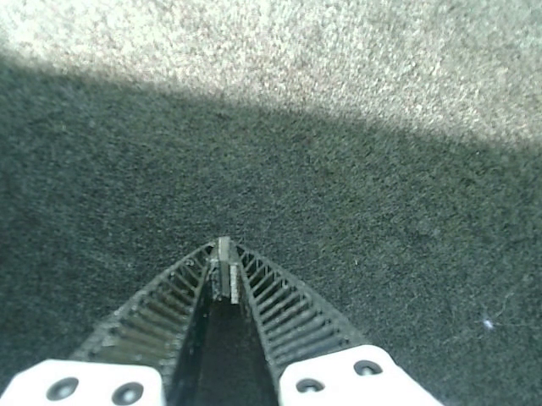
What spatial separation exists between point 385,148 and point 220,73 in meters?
0.059

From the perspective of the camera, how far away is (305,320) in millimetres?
93

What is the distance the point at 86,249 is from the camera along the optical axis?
12.4 centimetres

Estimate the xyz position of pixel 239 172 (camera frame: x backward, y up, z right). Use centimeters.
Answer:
(-12.5, 0.8, -0.7)

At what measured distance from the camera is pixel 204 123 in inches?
4.89

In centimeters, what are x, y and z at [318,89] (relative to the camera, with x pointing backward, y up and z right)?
(-12.5, 3.5, 1.8)

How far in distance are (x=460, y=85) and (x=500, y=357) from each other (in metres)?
0.091

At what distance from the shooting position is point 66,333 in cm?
12.4

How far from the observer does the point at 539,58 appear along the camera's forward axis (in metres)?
0.128

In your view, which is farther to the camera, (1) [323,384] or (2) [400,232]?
(2) [400,232]

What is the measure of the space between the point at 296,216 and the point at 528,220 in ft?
0.253

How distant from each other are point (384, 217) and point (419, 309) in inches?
1.28

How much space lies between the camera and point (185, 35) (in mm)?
124

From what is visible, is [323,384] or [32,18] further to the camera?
[32,18]

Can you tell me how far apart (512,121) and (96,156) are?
0.136m

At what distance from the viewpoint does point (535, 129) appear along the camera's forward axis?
0.128 m

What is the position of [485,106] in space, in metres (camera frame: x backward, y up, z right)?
(-0.127, 0.030, 0.074)

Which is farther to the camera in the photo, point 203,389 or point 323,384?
point 203,389

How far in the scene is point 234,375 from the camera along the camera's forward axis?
127mm

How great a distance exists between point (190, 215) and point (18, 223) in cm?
5.5

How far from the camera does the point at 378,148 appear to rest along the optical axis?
0.126 meters
